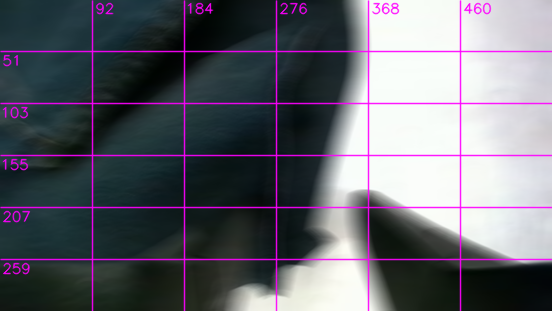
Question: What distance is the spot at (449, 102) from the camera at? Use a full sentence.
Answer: Along the camera's viewing axis, the spot at (449, 102) is 19.3cm out.

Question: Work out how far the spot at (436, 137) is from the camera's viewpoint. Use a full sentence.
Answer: In camera coordinates, the spot at (436, 137) has a depth of 19.0cm.

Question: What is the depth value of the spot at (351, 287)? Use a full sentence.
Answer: The spot at (351, 287) has a depth from the camera of 18.1cm.

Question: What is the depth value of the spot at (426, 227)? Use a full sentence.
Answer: The spot at (426, 227) lies at roughly 7.5cm from the camera.

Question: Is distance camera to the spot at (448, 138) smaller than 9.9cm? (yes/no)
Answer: No.

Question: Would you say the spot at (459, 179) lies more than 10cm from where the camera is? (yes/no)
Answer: Yes.

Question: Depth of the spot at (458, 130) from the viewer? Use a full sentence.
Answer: The spot at (458, 130) sits 18.9cm from the camera.

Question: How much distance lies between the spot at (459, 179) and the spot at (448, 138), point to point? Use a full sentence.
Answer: The straight-line distance between the spot at (459, 179) and the spot at (448, 138) is 2.8cm.

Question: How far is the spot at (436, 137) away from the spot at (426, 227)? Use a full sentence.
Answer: In the real scene, the spot at (436, 137) and the spot at (426, 227) are separated by 13.8cm, point to point.

